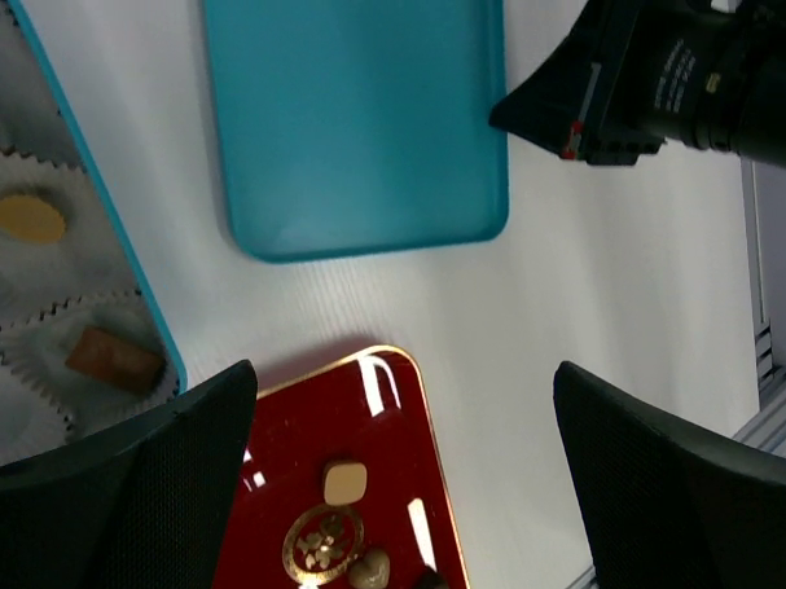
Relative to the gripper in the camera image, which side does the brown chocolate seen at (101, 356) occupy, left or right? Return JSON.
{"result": "left"}
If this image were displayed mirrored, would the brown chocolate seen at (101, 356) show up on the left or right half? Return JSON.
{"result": "right"}
